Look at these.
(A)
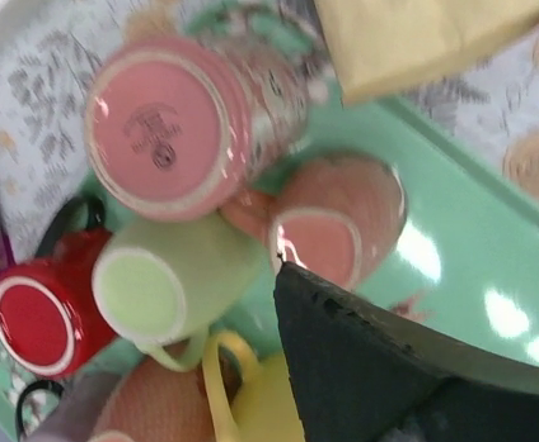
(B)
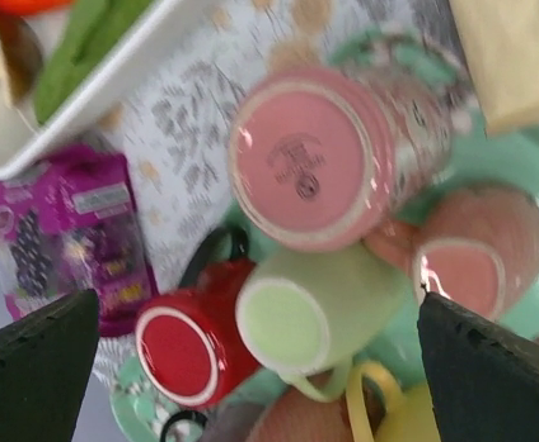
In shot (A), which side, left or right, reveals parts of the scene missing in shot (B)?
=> Right
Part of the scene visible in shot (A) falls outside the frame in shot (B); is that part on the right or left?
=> Right
